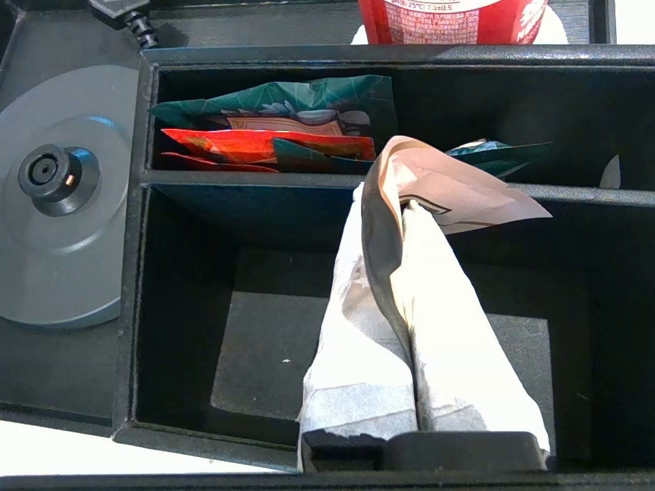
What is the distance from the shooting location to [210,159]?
0.161m

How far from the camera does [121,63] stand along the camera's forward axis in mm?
275

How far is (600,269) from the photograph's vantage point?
170 mm

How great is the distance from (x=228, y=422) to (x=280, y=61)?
0.142m

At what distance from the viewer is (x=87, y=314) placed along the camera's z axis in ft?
0.705

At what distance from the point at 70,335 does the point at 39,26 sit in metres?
0.209

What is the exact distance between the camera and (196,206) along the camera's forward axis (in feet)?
0.568

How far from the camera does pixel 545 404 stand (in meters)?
0.177

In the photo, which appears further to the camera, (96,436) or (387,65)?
(96,436)

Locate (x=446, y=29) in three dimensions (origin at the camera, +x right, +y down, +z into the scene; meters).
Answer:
(0.036, -0.066, 0.133)

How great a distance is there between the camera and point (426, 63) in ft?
0.432

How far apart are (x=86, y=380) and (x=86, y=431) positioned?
0.077 ft

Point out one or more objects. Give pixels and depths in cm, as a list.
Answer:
- pale-pink sachet (458, 195): 11.3 cm

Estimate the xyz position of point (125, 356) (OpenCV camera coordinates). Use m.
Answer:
(-0.069, 0.038, 0.157)

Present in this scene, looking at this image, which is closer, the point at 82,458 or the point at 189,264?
the point at 189,264

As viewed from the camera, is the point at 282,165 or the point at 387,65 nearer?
the point at 387,65

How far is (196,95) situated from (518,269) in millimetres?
149

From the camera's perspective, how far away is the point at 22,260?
0.754 ft
